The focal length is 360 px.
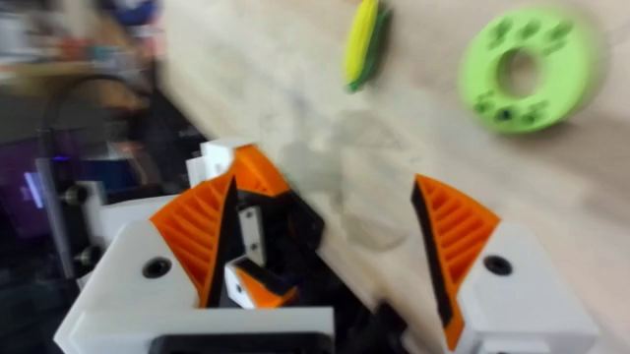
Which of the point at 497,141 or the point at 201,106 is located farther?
the point at 201,106

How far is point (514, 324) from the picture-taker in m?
0.099

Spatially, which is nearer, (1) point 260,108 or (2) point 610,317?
(2) point 610,317

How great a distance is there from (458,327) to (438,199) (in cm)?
6.3

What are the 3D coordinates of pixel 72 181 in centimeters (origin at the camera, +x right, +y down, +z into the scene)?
(-23.9, 0.9, 34.8)

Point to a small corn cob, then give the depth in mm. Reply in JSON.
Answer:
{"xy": [361, 39], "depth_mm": 363}

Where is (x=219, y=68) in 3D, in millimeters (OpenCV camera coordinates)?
(-186, -193, 670)

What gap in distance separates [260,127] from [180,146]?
0.437 meters

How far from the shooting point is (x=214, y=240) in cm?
13.1

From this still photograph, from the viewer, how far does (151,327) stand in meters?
0.094

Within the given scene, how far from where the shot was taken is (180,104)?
2.870ft

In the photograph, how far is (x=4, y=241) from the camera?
2525mm

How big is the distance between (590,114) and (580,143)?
22mm

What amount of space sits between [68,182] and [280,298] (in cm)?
23.1

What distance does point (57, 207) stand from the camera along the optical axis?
0.336 m

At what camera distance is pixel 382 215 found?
0.449 m

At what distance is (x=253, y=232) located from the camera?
41.1cm

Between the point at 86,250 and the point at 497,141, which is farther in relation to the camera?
the point at 86,250
